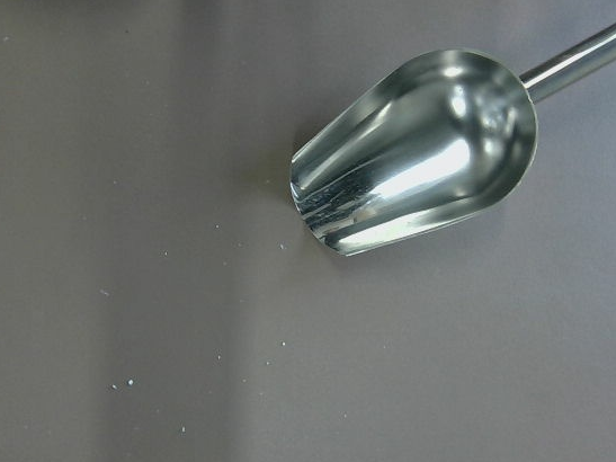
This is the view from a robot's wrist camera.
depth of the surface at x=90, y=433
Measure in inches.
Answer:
13.4 in.
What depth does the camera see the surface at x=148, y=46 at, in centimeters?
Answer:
33.2 cm.
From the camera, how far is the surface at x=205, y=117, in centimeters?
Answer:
33.3 cm.
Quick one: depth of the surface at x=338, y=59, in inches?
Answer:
13.0 in.
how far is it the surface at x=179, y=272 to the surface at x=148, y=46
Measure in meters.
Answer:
0.146 m.
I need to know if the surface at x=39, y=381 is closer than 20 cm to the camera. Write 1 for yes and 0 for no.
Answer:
0
